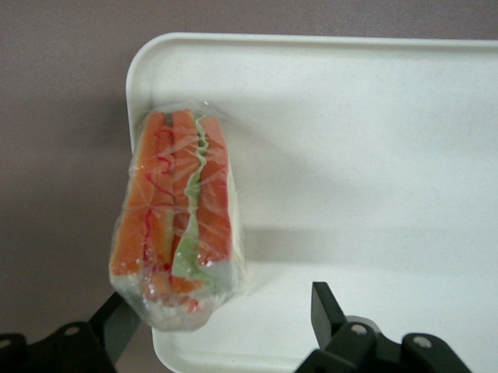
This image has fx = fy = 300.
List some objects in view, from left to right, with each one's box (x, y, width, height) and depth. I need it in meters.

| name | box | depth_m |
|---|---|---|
| plastic wrapped sandwich | [109, 110, 135, 220] | 0.120 |
| white plastic tray | [127, 33, 371, 340] | 0.199 |

